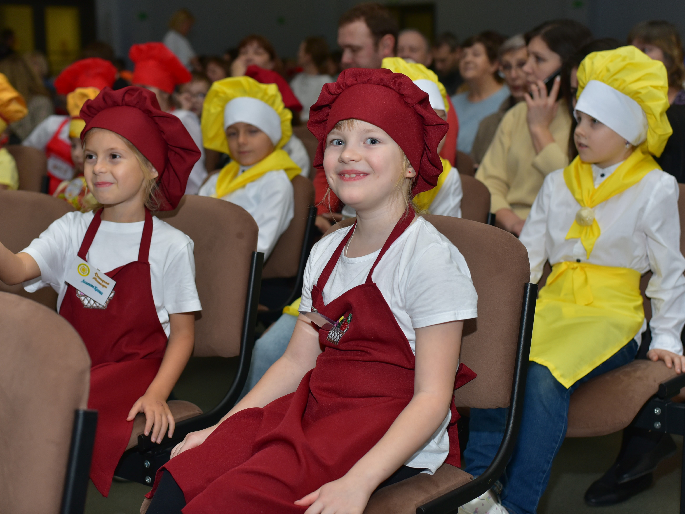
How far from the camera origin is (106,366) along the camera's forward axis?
1.58 metres

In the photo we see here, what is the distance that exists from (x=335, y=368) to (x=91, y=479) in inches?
23.4

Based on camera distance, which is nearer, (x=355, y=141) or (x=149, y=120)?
(x=355, y=141)

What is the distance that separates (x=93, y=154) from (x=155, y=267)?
32cm

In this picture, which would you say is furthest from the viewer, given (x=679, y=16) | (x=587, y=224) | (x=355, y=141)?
(x=679, y=16)

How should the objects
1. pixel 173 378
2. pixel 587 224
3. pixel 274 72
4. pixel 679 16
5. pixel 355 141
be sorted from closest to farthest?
pixel 355 141 < pixel 173 378 < pixel 587 224 < pixel 274 72 < pixel 679 16

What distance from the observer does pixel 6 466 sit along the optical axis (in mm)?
917

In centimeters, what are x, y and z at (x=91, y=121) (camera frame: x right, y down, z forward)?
(-61, -33, 169)

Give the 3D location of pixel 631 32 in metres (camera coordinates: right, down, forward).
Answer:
(1.26, -0.98, 3.09)

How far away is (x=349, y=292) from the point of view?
1304mm

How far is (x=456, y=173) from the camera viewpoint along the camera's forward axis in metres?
2.32

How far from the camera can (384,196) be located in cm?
134

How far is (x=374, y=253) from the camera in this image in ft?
4.45

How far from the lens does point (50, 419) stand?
0.88m

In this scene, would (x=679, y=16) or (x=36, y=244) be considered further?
(x=679, y=16)

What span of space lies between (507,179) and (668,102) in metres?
0.85

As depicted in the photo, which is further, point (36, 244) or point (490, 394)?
point (36, 244)

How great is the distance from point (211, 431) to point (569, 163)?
156 centimetres

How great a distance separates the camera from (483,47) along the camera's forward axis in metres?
4.03

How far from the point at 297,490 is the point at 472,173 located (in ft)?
7.79

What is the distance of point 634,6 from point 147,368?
10.3 m

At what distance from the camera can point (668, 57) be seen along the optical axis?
2.87 metres

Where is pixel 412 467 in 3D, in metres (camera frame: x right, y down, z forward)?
(0.12, 0.37, 1.25)
